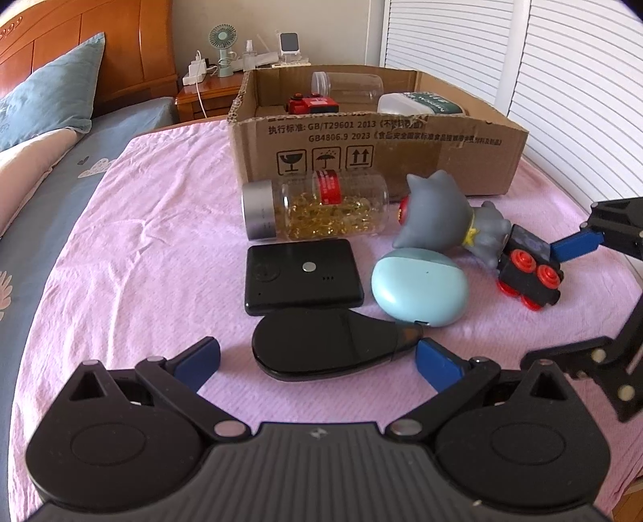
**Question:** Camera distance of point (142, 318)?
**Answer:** about 6.3 inches

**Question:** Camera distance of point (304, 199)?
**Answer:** about 7.0 inches

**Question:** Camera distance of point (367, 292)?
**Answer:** about 7.0 inches

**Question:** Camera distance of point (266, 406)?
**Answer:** about 5.2 inches

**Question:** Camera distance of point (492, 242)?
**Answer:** about 6.9 inches

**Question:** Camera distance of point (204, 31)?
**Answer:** about 32.1 inches

